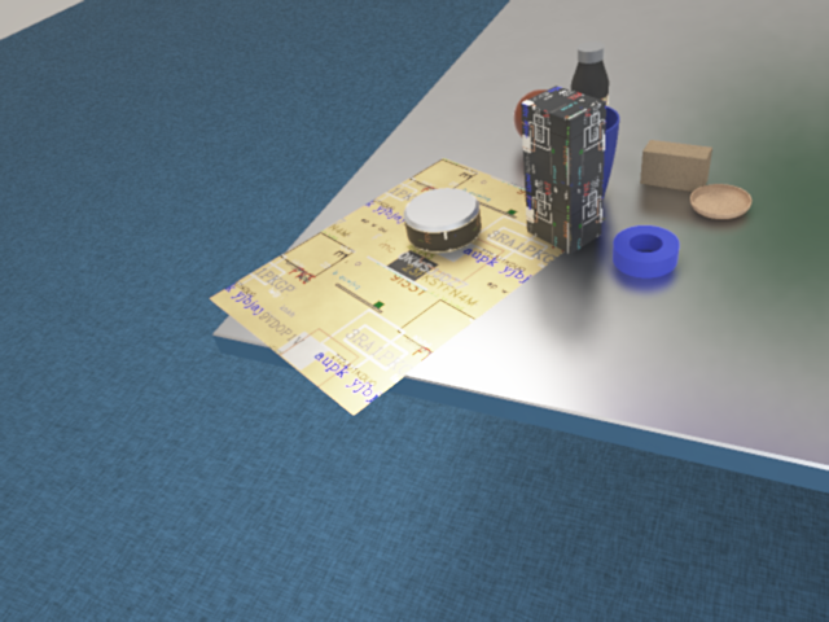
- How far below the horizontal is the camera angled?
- 40 deg
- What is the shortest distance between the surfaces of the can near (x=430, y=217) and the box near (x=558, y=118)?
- 5.0 cm
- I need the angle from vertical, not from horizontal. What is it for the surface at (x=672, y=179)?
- 0 deg
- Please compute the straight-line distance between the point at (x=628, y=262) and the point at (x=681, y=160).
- 16.7 cm
